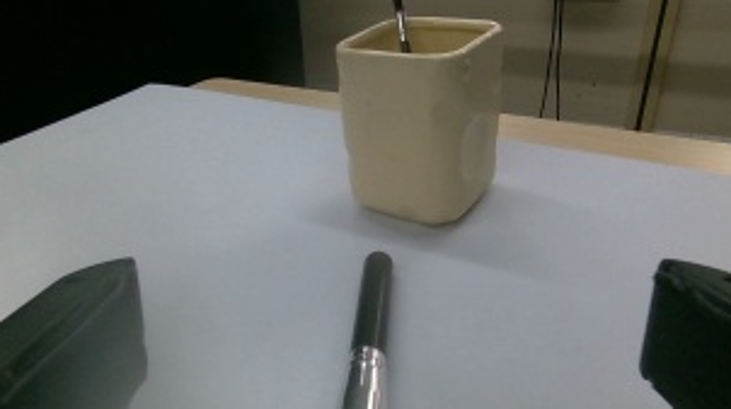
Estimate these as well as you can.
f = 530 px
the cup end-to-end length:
0.134 meters.
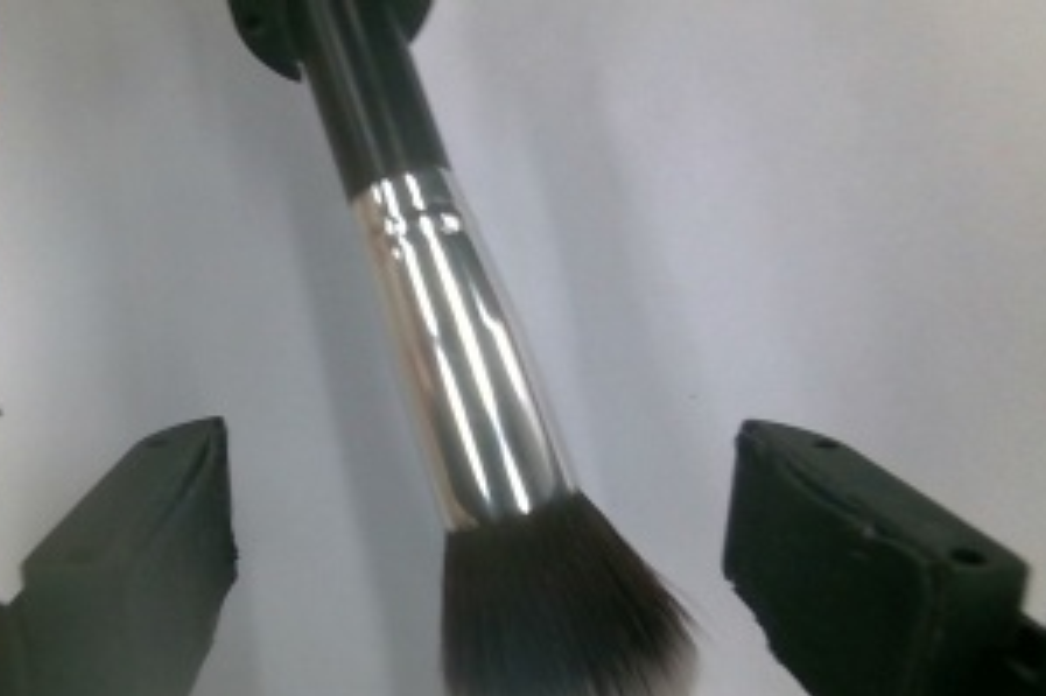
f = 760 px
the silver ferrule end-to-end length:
0.050 meters.
